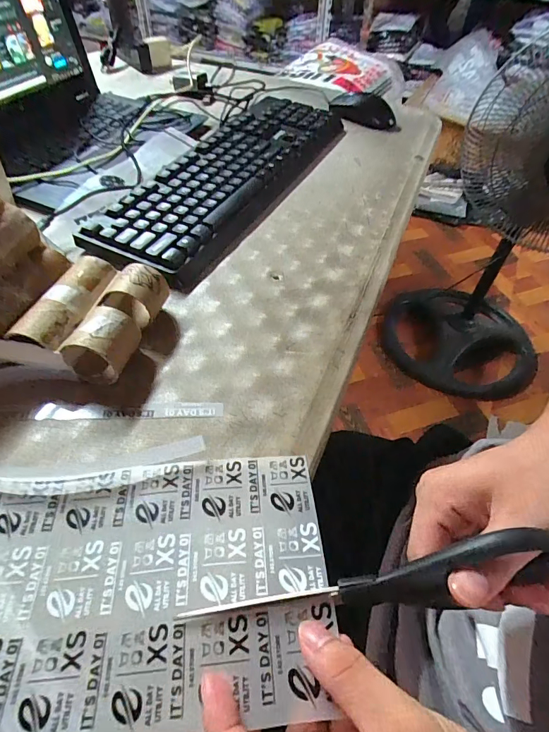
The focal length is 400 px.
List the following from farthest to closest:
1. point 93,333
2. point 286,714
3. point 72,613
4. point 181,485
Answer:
point 93,333, point 181,485, point 72,613, point 286,714

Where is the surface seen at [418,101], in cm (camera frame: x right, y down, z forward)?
(76.8, -141.4, 214.0)

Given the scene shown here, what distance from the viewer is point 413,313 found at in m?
1.50

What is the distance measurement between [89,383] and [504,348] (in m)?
1.44

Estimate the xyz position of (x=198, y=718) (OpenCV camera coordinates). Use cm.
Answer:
(-3.4, 15.7, 17.7)

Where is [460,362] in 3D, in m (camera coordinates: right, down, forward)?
(0.629, -0.013, 1.353)

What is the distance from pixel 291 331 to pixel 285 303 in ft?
0.13

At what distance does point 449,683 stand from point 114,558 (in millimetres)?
249

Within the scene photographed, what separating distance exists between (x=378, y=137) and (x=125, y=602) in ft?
2.30

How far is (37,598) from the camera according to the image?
21.1cm

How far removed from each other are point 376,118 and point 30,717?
31.20 inches

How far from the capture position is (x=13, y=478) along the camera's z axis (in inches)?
10.05

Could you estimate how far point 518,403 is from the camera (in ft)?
4.12

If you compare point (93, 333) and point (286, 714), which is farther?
point (93, 333)

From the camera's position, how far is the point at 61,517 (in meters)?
0.24

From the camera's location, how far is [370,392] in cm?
128.6

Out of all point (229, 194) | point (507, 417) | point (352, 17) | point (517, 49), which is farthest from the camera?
point (352, 17)

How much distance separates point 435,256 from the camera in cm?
184.7

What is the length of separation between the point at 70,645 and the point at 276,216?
0.44 metres

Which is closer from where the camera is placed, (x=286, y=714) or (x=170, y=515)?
(x=286, y=714)

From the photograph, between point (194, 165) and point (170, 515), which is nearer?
point (170, 515)

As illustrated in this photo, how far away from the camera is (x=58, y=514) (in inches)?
9.49

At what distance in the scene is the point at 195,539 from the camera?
22.7cm
